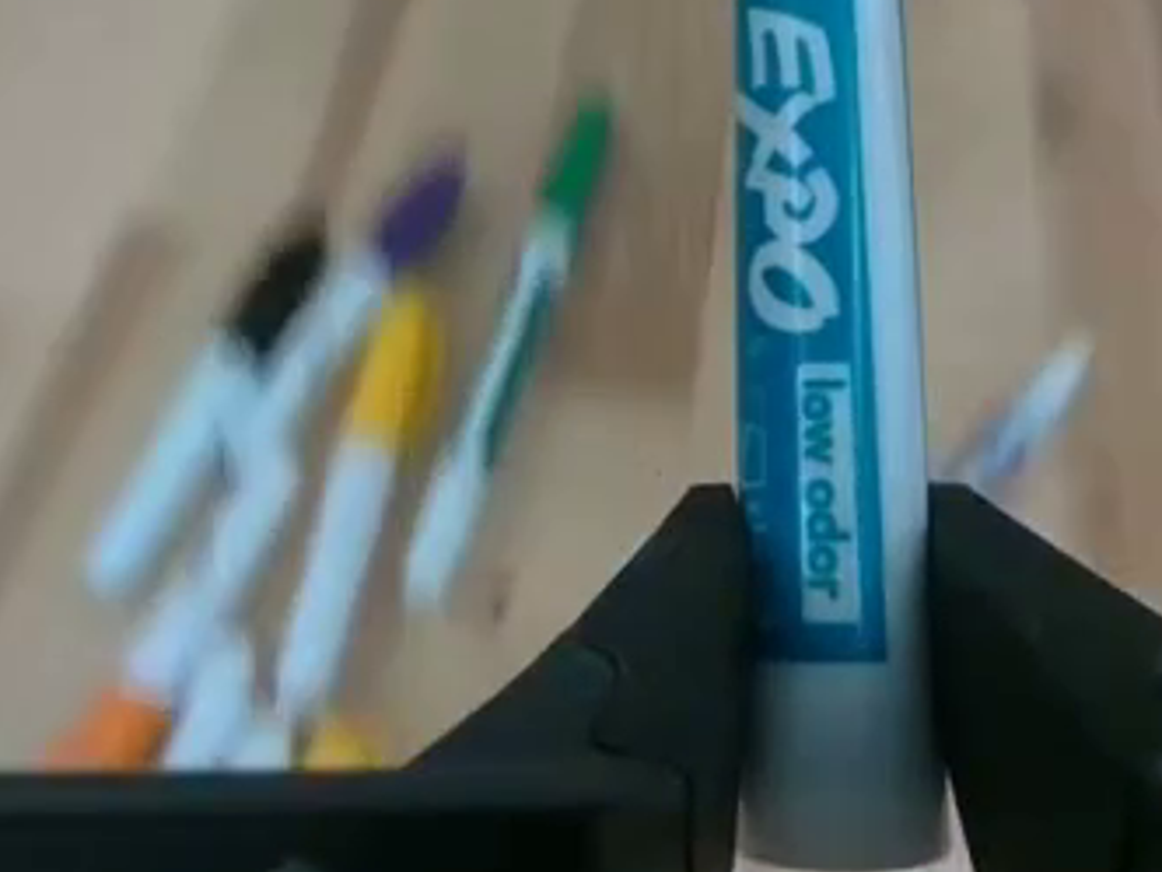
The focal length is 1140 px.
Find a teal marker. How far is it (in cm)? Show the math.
Location: (810, 218)
Opposite edges: (738, 284), (916, 281)
Size in the image = sqrt((916 - 738)**2 + (284 - 281)**2) = 178 px
True size ~ 1.7 cm
Depth = focal length * true size / size in the image = 1140 * 1.7 / 178 = 10.9 cm
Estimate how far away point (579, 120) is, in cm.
29.4
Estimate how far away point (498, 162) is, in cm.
28.5
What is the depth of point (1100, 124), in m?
0.332
